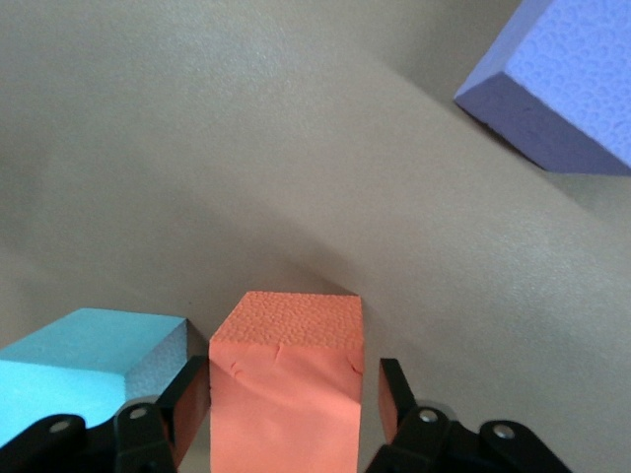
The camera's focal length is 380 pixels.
Q: Give me the depth of the orange cube at x=287, y=336. In millimetres, please. Roughly is fine. Use a full sentence.
A: Along the camera's viewing axis, the orange cube at x=287, y=336 is 153mm out.
Q: Can you tell how far pixel x=600, y=98 is from the camera? In millimetres, please. Roughly is fine. Tell me briefly.
A: The depth at pixel x=600, y=98 is 118mm.
Q: What's the range from the camera to pixel x=461, y=382? In millimetres, please. Roughly is fine. Tell me briefly.
A: Pixel x=461, y=382 lies at roughly 203mm from the camera.
Q: Let me check the distance from the orange cube at x=287, y=336 to pixel x=461, y=382. In millimetres, please. Roughly is fine. Use a full sentence.
A: The segment joining the orange cube at x=287, y=336 and pixel x=461, y=382 has a length of 109mm.
Q: Say the depth of pixel x=174, y=196. In millimetres, please. Roughly is fine. Tell me briefly.
A: Pixel x=174, y=196 is at a depth of 199mm.
